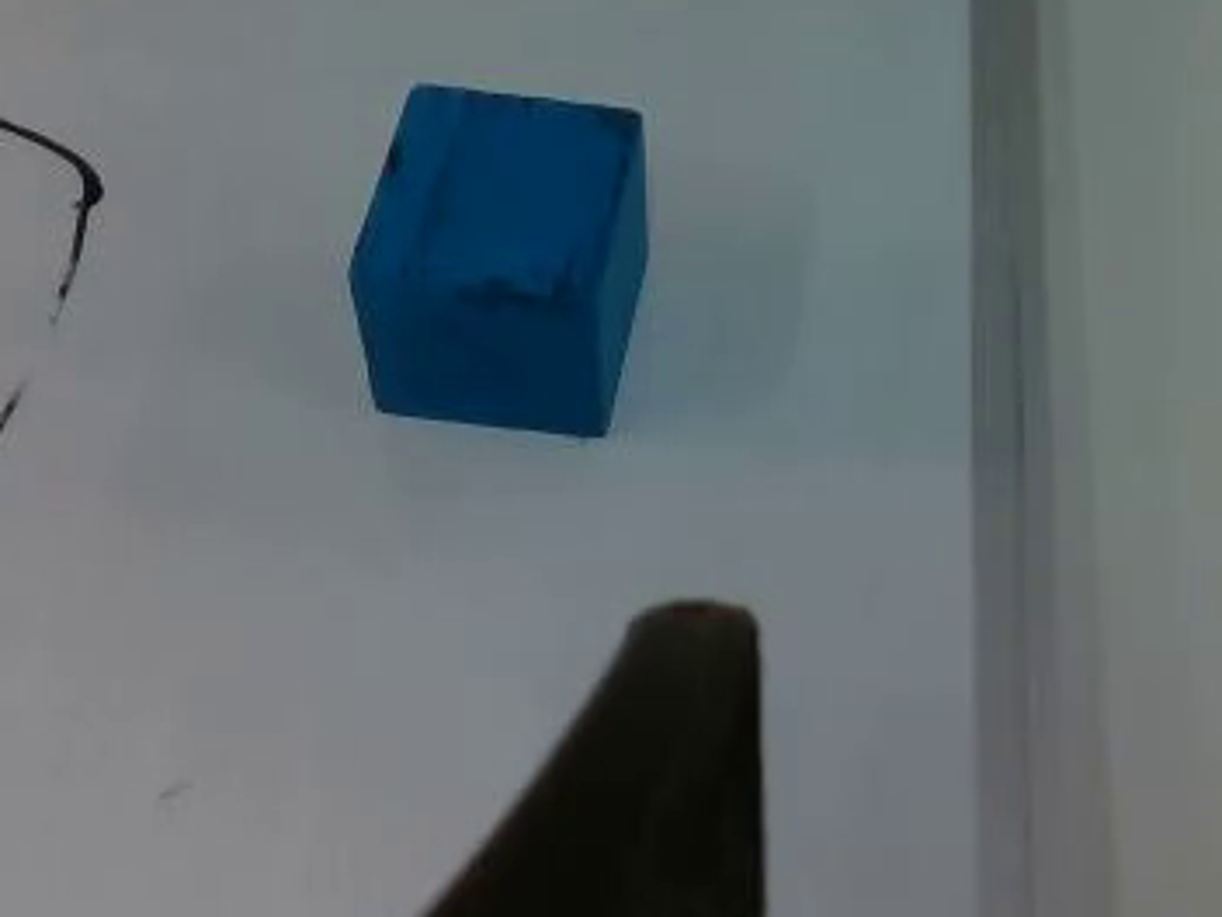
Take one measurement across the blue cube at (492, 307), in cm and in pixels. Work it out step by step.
Real size ≈ 7.0 cm
Opposite edges: (478, 426), (520, 95)
Size in the image = √((520 - 478)² + (426 - 95)²) = 334 px
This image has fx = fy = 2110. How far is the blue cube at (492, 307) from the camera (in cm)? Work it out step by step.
Distance from the camera = focal length · real size / size in the image = 2110 · 7.0 / 334 = 44.2 cm
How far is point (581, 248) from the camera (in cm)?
41.4
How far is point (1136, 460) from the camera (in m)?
0.450
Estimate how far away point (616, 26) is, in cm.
52.8
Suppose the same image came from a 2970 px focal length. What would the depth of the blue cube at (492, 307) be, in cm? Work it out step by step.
Distance from the camera = focal length · real size / size in the image = 2970 · 7.0 / 334 = 62.2 cm
